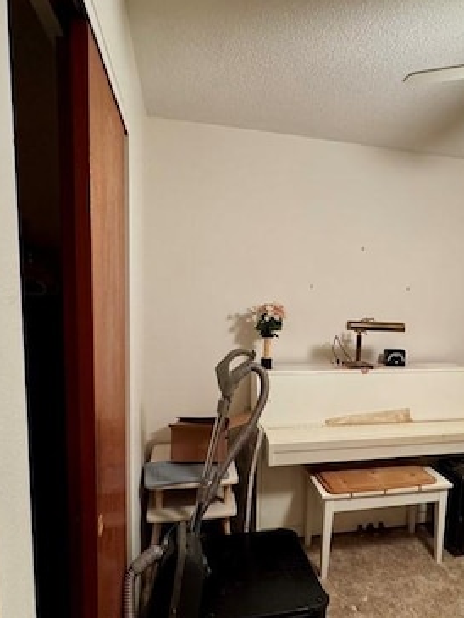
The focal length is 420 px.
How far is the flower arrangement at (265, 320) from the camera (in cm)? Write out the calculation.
Opposite edges: (248, 318), (285, 318)
True span ≈ 21.4 cm
Span in pixels = 285 - 248 = 37 px
Distance from the camera = focal length · true span / span in pixels = 420 · 21.4 / 37 = 242.9 cm
